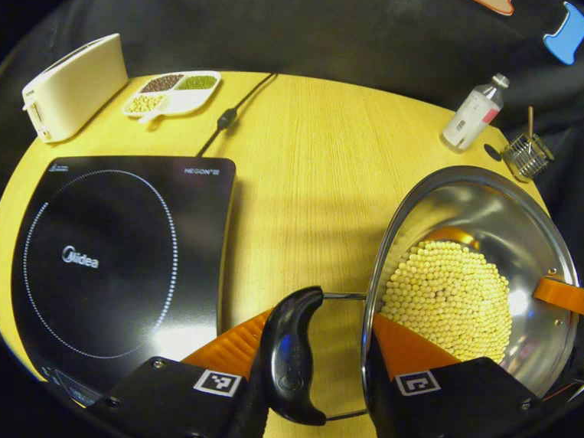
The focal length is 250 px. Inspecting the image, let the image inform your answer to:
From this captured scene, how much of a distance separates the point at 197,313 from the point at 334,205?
7.30 inches

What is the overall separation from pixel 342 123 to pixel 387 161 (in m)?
0.10

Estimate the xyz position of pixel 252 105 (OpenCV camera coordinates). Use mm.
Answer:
(-64, -196, 336)

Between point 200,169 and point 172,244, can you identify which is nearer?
point 172,244

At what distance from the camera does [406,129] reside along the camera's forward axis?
35.7cm

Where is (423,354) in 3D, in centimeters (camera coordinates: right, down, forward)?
(5.5, 6.9, 8.0)

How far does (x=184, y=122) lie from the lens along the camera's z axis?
0.30 meters

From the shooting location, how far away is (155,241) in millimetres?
170

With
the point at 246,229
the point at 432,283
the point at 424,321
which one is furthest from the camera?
the point at 246,229

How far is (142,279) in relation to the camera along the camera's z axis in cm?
15.4

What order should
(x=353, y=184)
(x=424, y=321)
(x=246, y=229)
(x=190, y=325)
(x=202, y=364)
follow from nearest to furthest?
1. (x=202, y=364)
2. (x=190, y=325)
3. (x=424, y=321)
4. (x=246, y=229)
5. (x=353, y=184)

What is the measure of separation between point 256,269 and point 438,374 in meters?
0.18

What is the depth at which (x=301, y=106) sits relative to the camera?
1.137 ft

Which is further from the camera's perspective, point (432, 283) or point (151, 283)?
point (432, 283)

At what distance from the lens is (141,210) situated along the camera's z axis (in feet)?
0.59

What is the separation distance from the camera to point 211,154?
0.28 m

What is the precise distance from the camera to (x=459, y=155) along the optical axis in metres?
0.35

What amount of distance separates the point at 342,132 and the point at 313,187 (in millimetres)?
125

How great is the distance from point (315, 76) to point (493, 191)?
0.41 meters

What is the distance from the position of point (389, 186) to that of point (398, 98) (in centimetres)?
27.8

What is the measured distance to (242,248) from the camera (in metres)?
0.23

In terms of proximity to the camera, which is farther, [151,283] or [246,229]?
[246,229]

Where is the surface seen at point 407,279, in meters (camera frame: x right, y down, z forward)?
(0.100, 0.062, 0.192)
